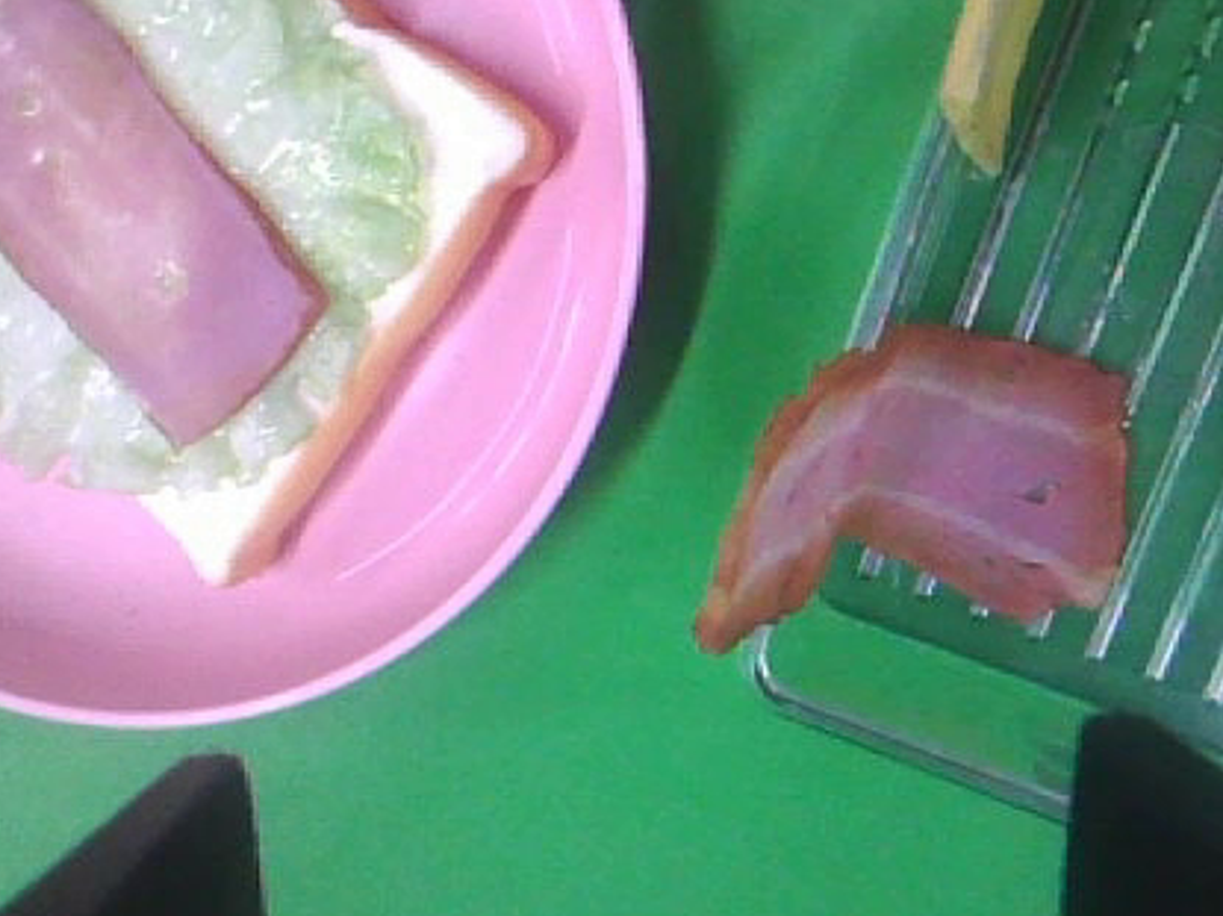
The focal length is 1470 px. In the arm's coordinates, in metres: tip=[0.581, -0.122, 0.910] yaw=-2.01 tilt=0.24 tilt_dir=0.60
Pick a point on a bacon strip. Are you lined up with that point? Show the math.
Bacon strip: pixel (19, 98)
Spot straight below the gripper: (748, 558)
Offset right in the image ≈ -0.142 m
Offset up in the image ≈ 0.058 m
Image right, in the arm's axes = (cos(yaw), sin(yaw)) = (cos(-2.01), sin(-2.01)) = (-0.425, -0.905)
Image up, in the arm's axes = (-sin(yaw), cos(yaw)) = (0.905, -0.425)
Move = offset right · image right + offset up · image up = -0.142 · (-0.425, -0.905) + 0.058 · (0.905, -0.425) = (0.113, 0.104) m
Goal = tip + move = (0.581, -0.122) + (0.113, 0.104) = (0.694, -0.018) m
Length of the move = √(0.113² + 0.104²) = 0.154 m
Lined up (within 0.02 m)? 0.154 ≥ 0.02, so no
